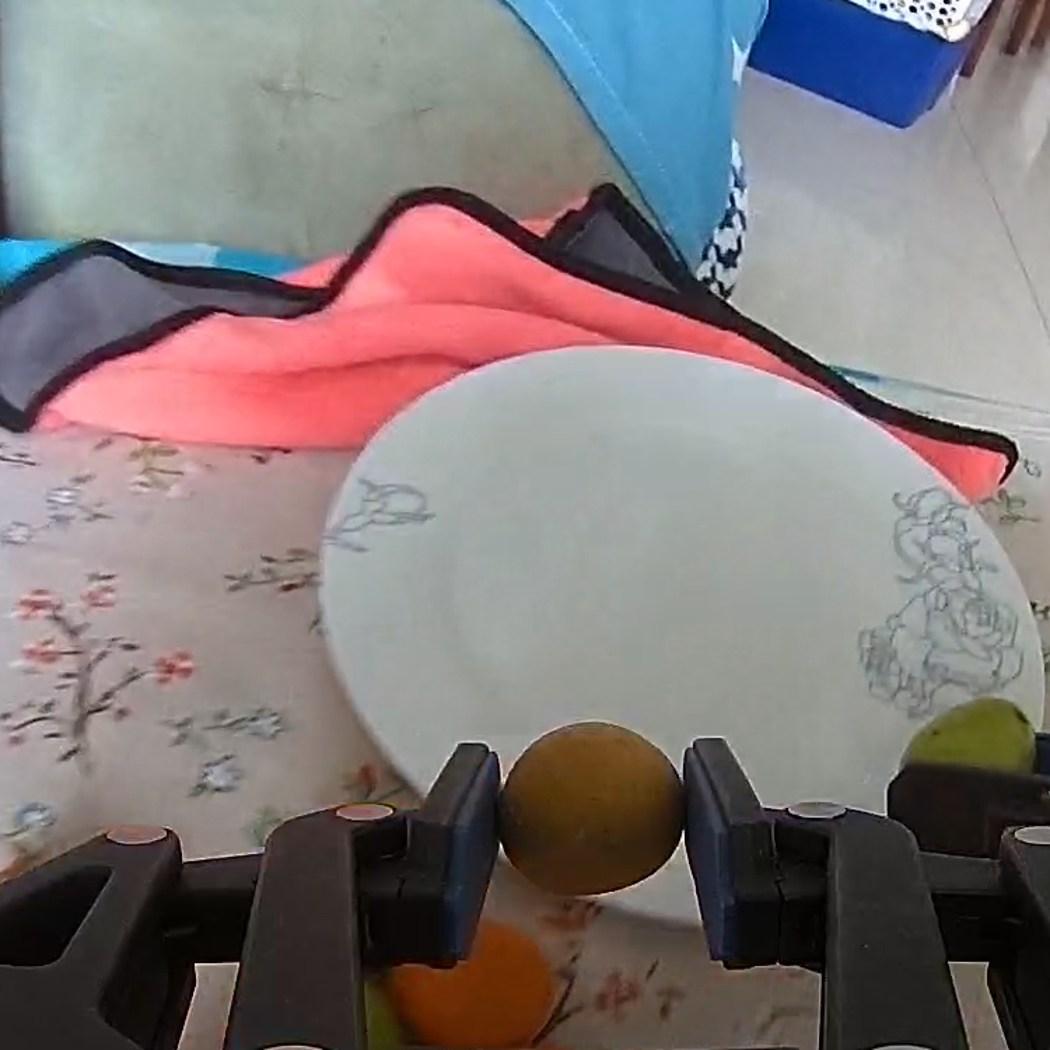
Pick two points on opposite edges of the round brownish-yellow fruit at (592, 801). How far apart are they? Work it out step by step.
Physical span ≈ 2.4 cm
Edge pixels: (592, 723), (592, 895)
Span in the image = 895 − 723 = 172 px
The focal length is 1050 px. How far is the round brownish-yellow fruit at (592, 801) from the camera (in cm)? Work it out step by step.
Distance = focal length × physical span ÷ span in the image = 1050 × 2.4 ÷ 172 = 14.7 cm
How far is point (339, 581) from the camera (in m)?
0.262
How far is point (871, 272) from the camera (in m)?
1.237
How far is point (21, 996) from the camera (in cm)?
6.3
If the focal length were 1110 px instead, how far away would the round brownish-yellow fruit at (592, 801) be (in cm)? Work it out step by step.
Distance = focal length × physical span ÷ span in the image = 1110 × 2.4 ÷ 172 = 15.5 cm
